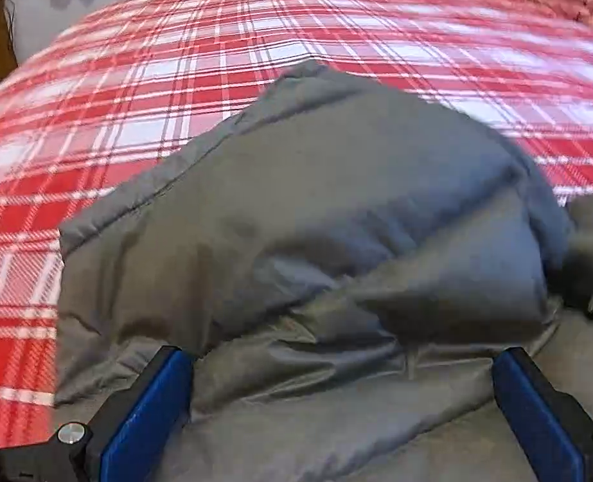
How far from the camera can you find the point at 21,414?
0.461ft

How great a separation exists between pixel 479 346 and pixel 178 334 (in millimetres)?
96

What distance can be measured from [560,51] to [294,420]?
2.256ft

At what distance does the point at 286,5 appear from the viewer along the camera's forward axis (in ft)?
2.076

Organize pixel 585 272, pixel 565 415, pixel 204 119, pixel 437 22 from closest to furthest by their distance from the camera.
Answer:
pixel 565 415 → pixel 585 272 → pixel 204 119 → pixel 437 22

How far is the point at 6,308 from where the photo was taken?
0.184 meters

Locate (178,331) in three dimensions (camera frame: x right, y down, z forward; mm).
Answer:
(-38, 29, 121)

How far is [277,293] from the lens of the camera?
109mm

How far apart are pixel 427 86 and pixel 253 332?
32.9cm

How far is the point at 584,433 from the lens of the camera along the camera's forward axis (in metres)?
0.063

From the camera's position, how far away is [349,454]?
0.298 ft

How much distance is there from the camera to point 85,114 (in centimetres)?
34.6

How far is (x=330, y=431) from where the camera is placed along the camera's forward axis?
9.6 centimetres

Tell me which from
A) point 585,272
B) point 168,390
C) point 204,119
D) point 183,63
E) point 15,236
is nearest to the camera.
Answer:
point 168,390

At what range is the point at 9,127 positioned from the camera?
356 millimetres

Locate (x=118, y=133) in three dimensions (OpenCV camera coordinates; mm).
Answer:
(-154, -90, 309)

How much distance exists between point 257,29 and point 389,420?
1.793 feet

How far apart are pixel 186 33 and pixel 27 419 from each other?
1.813 ft

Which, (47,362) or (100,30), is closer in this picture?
(47,362)

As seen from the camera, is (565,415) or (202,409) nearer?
(565,415)

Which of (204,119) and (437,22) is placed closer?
(204,119)

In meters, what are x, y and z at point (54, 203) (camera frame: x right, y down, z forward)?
(-0.174, -0.026, 0.247)

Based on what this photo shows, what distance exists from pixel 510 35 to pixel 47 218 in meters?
0.687
